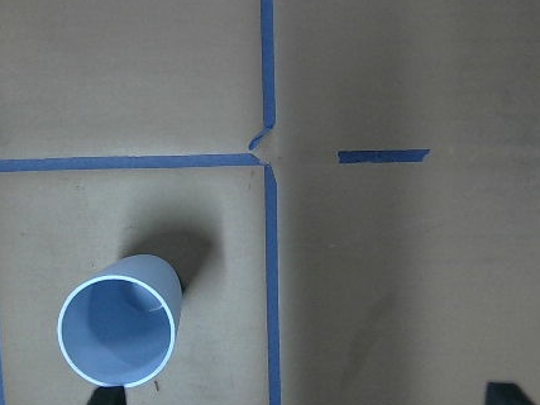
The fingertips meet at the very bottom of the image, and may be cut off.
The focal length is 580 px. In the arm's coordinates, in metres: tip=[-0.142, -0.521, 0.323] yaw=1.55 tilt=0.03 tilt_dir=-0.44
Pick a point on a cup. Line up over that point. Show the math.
Cup: pixel (118, 322)
Where the gripper would land: (283, 197)
Offset right in the picture ≈ -0.134 m
Offset up in the picture ≈ -0.096 m
Picture right, in the arm's axes = (cos(yaw), sin(yaw)) = (cos(1.55), sin(1.55)) = (0.021, 1.000)
Picture up, in the arm's axes = (-sin(yaw), cos(yaw)) = (-1.000, 0.021)
Move = offset right × picture right + offset up × picture up = -0.134 × (0.021, 1.000) + (-0.096) × (-1.000, 0.021) = (0.093, -0.136) m
New position = tip + move = (-0.142, -0.521) + (0.093, -0.136) = (-0.049, -0.657) m
Distance to move = √(0.093² + (-0.136)²) = 0.165 m
Lined up before moving (within 0.02 m)? 0.165 ≥ 0.02, so no
